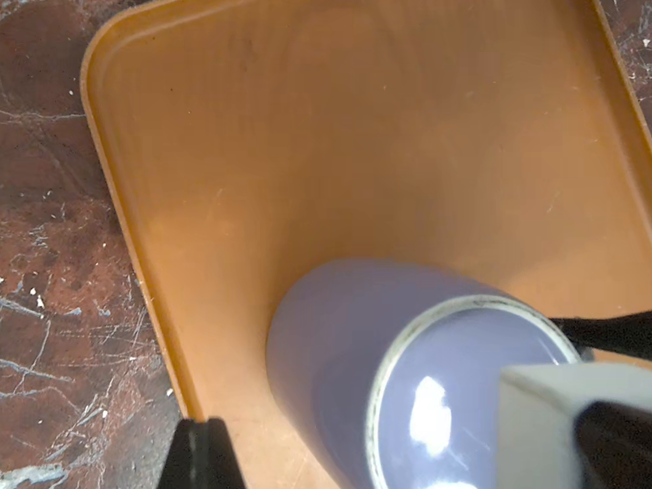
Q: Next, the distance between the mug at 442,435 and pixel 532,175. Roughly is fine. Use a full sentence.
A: Taking depth into account, the mug at 442,435 and pixel 532,175 are 17 cm apart.
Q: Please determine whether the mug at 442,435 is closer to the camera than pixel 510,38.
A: Yes.
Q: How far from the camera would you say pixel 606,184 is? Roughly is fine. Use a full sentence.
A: Pixel 606,184 is at a depth of 29 cm.
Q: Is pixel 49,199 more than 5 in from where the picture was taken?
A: Yes.
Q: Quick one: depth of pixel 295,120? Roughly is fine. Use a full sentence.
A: From where the picture was taken, pixel 295,120 is about 22 cm away.
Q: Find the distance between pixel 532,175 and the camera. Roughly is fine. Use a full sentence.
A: Pixel 532,175 is at a depth of 27 cm.
